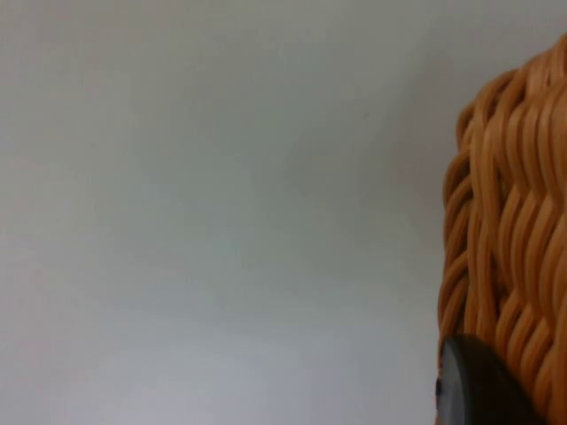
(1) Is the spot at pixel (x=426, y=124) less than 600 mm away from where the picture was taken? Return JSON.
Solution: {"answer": true}
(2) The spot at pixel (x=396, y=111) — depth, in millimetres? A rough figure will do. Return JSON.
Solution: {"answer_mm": 304}
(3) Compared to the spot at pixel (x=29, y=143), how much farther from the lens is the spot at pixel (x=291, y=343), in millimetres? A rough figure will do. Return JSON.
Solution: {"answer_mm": 55}
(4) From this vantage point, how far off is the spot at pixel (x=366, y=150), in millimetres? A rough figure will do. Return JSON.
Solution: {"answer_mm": 298}
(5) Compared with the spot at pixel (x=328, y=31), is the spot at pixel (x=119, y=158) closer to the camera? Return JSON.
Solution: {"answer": true}
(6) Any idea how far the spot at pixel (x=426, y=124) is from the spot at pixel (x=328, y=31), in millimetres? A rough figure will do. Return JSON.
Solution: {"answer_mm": 78}
